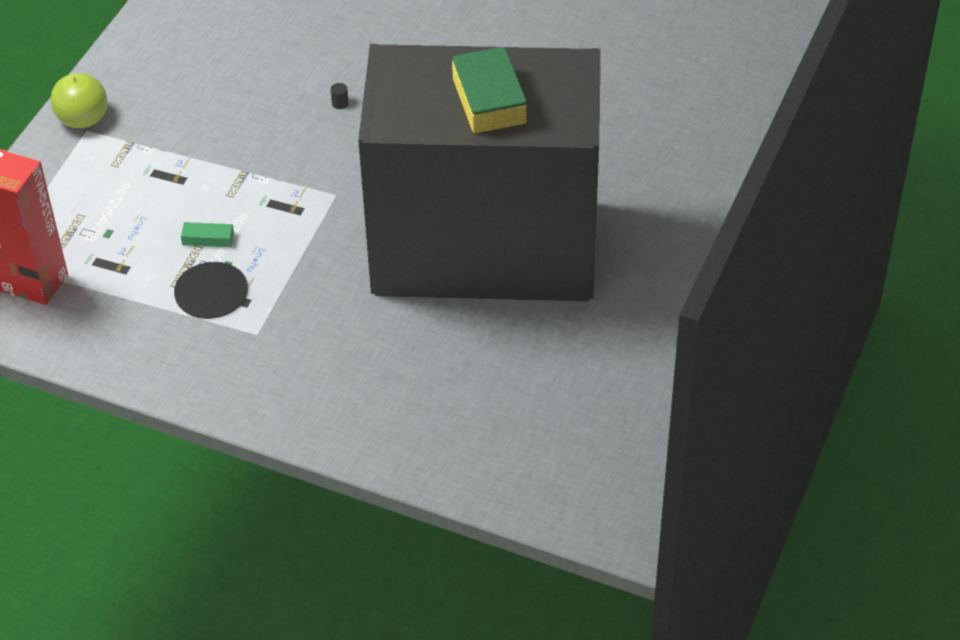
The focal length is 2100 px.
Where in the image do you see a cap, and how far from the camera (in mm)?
(339, 96), 2964 mm

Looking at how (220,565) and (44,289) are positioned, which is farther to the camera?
(220,565)

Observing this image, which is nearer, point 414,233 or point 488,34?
point 414,233

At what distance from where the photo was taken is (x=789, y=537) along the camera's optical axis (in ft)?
11.354

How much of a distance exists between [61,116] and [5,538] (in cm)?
87.7

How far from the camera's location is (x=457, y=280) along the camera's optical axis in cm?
272.0

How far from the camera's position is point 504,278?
8.901ft

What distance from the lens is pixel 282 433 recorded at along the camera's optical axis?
2.605 metres

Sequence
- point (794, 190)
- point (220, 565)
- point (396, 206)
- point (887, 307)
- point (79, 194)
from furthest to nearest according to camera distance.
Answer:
point (887, 307) > point (220, 565) > point (79, 194) > point (396, 206) > point (794, 190)

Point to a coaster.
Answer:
[211,290]

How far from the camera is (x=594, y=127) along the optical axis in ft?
8.363

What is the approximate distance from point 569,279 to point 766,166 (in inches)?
21.89

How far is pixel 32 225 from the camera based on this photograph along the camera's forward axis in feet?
8.692

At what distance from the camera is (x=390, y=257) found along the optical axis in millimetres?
2693

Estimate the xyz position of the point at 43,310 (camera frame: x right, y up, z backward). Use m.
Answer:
(-0.572, 0.012, -2.744)

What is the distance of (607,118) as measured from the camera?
9.722 ft

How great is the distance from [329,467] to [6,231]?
1.695ft

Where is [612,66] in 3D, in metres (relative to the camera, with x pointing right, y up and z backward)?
(0.192, 0.367, -3.034)

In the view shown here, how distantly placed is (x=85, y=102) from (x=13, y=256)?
31.7 cm
